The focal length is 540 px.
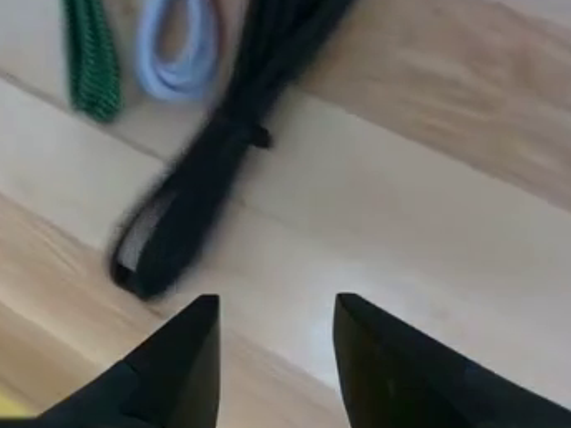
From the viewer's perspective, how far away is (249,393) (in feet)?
0.643

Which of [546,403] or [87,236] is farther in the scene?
[87,236]

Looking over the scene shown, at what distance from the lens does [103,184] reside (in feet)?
0.668

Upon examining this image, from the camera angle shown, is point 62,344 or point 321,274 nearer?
point 321,274

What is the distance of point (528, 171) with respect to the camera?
6.61 inches

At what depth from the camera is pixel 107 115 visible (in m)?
0.194

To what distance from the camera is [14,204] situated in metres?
0.215

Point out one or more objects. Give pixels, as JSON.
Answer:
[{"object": "pale cable", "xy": [180, 22]}]

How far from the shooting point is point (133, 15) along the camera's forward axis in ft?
0.638

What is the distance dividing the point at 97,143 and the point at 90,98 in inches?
0.73

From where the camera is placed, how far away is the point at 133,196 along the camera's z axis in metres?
0.201

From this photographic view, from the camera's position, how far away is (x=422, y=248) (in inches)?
6.97

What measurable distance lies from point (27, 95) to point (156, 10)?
70mm

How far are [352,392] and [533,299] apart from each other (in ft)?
0.326

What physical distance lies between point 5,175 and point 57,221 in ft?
0.103

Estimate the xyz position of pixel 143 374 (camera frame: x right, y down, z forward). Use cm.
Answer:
(-1.9, 2.1, 6.9)

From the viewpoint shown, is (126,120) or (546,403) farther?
(126,120)

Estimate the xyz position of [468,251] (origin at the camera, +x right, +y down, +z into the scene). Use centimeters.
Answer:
(5.7, 1.2, 17.4)
